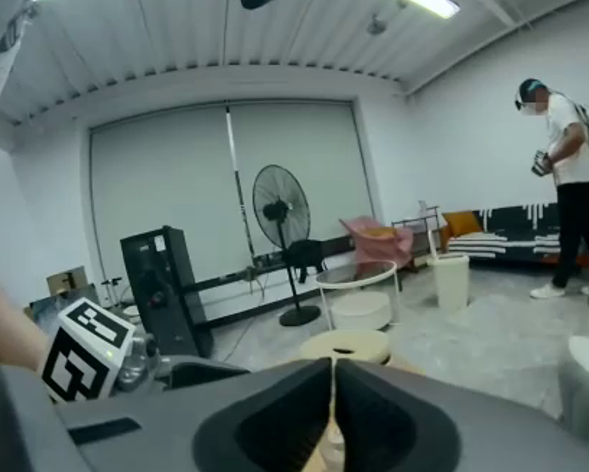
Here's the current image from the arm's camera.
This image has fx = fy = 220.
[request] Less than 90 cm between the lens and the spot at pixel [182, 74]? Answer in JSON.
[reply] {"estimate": false}
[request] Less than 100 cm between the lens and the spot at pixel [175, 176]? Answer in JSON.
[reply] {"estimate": false}
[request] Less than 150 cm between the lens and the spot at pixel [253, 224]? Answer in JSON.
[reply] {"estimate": false}
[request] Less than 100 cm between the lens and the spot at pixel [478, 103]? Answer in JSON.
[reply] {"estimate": false}
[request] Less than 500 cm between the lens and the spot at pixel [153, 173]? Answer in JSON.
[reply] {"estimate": true}
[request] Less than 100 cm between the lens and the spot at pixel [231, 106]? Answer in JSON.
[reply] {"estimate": false}
